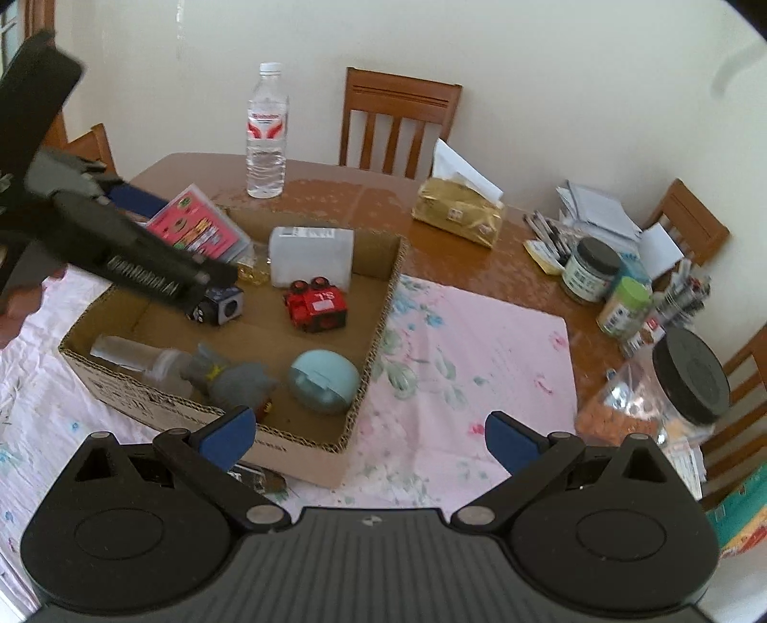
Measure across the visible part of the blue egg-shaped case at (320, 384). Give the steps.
Actual size ≈ 5.0 cm
Edges: (310, 408), (336, 352)
Apparent size = √((336 - 310)² + (408 - 352)²) = 62 px
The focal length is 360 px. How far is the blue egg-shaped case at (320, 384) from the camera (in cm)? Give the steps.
Depth = focal length × actual size / apparent size = 360 × 5.0 / 62 = 29.0 cm
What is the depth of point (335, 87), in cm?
105.6
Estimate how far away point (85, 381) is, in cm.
23.2
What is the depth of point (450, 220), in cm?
50.3
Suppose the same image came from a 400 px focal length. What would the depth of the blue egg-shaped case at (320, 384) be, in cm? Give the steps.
Depth = focal length × actual size / apparent size = 400 × 5.0 / 62 = 32.3 cm
